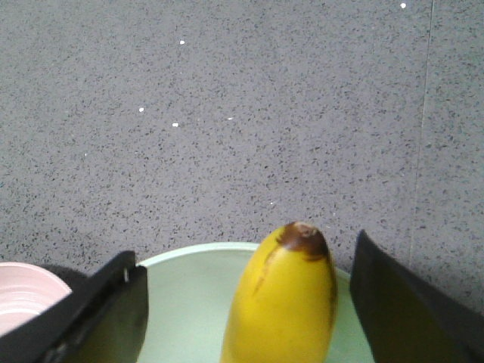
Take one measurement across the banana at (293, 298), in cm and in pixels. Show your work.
Real size ≈ 3.6 cm
Endpoints: (237, 287), (336, 307)
Size in pixels = √((336 − 237)² + (307 − 287)²) = 101 px
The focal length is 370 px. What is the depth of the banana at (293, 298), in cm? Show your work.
Distance = focal length × real size / size in pixels = 370 × 3.6 / 101 = 13.2 cm
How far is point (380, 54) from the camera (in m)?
0.335
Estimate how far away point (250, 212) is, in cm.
28.3
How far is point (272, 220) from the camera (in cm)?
27.5
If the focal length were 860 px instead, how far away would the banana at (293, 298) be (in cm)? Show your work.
Distance = focal length × real size / size in pixels = 860 × 3.6 / 101 = 30.7 cm
